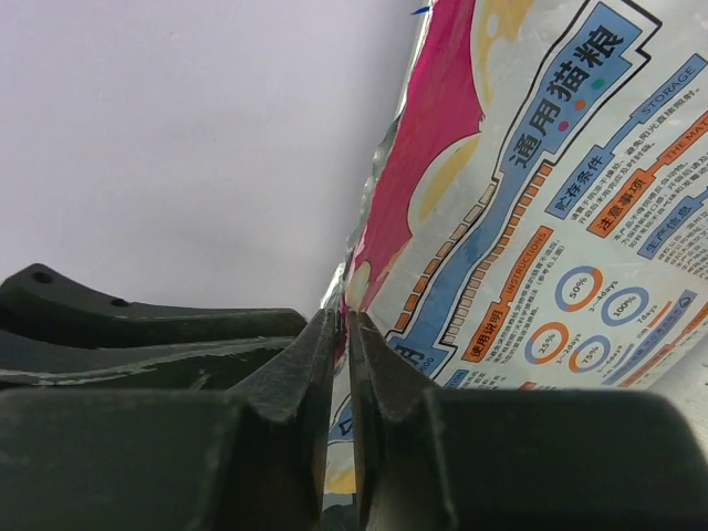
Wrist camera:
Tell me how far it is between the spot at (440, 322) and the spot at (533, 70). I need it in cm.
10.1
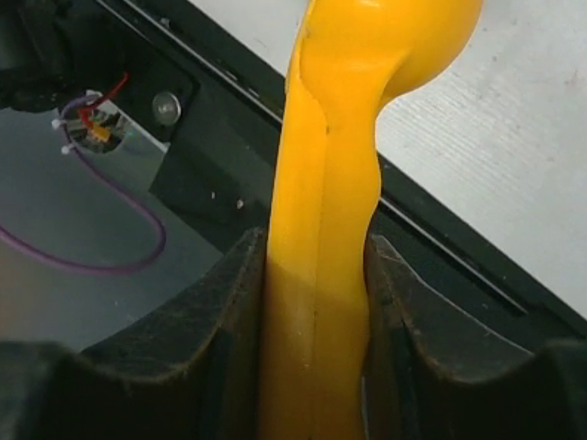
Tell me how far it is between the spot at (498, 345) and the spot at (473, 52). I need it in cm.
34.9
